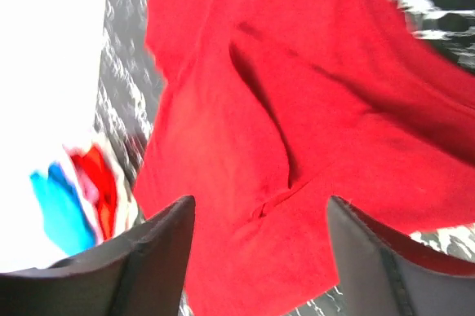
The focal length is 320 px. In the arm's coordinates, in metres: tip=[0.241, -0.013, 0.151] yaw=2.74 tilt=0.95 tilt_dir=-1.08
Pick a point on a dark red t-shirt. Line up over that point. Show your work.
Dark red t-shirt: pixel (304, 98)
Spot straight below the gripper: (396, 144)
Error right in the picture ≈ -0.092 m
Error up in the picture ≈ 0.024 m
Picture right, in the arm's axes = (cos(yaw), sin(yaw)) = (cos(2.74), sin(2.74)) = (-0.920, 0.391)
Picture up, in the arm's axes = (-sin(yaw), cos(yaw)) = (-0.391, -0.920)
Move = error right · picture right + error up · picture up = -0.092 · (-0.920, 0.391) + 0.024 · (-0.391, -0.920) = (0.075, -0.058) m
Target = tip + move = (0.241, -0.013) + (0.075, -0.058) = (0.316, -0.071) m
Distance to move = √(0.075² + (-0.058)²) = 0.095 m
Lined up already (within 0.02 m)? 0.095 ≥ 0.02, so no
